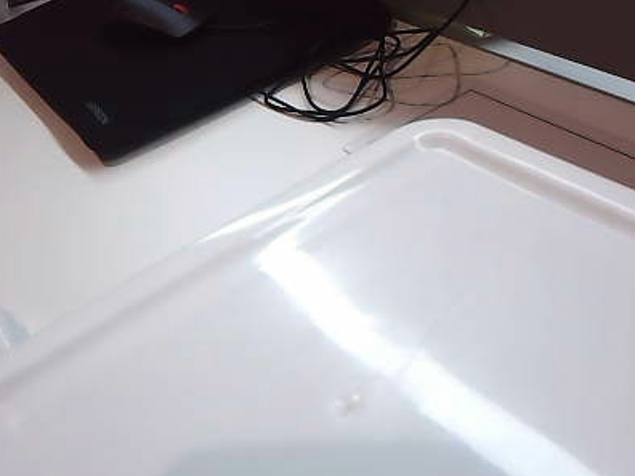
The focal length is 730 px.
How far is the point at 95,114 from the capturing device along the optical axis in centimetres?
56.4

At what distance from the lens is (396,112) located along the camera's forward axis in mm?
533

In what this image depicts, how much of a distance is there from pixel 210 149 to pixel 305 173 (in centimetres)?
8.8

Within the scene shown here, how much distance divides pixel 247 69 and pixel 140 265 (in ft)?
0.68

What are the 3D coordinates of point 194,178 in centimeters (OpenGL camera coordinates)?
(-8.6, 4.2, -51.1)

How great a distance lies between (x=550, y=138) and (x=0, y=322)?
1.144 ft

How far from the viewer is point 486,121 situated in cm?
50.2

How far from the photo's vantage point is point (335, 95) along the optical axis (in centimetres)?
56.6

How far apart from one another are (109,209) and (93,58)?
0.690 feet

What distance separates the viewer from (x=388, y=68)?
22.96 inches

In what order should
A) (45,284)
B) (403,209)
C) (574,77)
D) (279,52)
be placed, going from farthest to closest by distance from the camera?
(279,52) > (574,77) > (45,284) > (403,209)

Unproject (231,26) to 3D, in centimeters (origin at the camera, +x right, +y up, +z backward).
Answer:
(-7.5, 18.4, -64.1)

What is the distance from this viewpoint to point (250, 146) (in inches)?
20.90

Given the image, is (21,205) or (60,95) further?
(60,95)

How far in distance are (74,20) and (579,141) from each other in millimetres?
509

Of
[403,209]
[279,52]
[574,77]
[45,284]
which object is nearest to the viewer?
[403,209]

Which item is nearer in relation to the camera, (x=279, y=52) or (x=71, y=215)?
(x=71, y=215)

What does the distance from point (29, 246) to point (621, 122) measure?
0.39 metres

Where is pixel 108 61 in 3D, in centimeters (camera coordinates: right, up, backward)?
(-18.2, 15.3, -63.7)

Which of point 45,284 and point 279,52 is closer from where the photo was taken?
point 45,284

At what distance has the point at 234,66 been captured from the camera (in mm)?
585

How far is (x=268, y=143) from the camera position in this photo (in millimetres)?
531

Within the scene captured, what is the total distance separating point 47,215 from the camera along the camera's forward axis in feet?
1.67
